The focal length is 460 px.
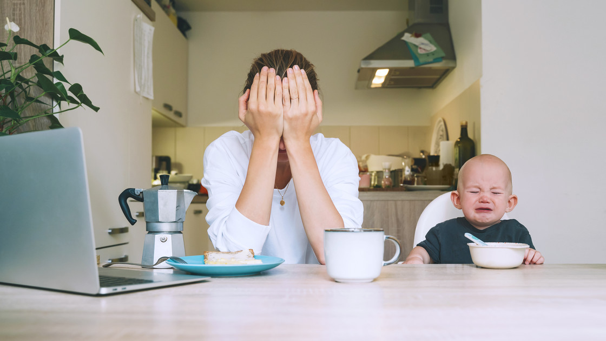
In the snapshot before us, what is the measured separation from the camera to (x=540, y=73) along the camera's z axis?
7.43 ft

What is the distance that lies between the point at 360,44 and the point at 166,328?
3.80 metres

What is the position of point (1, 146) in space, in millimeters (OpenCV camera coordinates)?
(-376, -30, 569)

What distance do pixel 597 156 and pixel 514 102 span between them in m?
0.46

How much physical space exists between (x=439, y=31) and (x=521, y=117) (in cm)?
102

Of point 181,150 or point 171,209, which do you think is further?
point 181,150

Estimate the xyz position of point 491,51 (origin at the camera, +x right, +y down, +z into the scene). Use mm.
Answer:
(954, -604, 2311)

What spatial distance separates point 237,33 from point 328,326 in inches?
152

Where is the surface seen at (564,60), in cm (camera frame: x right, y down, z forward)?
(129, -54, 225)

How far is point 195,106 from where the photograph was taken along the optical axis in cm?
399

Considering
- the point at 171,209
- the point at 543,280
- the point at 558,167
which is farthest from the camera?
the point at 558,167

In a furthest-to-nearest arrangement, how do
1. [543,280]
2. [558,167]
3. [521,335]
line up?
[558,167]
[543,280]
[521,335]

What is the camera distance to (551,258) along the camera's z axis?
221 cm

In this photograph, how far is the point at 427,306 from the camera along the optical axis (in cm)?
51

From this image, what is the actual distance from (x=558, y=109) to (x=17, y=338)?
95.2 inches

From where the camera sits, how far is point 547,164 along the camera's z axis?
2.23 m

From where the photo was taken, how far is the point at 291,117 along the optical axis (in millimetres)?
1095

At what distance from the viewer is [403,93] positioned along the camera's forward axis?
3906 mm

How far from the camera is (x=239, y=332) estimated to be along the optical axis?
41cm

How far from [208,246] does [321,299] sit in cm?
297

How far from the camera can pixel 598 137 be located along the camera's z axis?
220cm

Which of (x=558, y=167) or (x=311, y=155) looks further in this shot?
(x=558, y=167)

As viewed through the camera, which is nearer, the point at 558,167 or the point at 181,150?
the point at 558,167
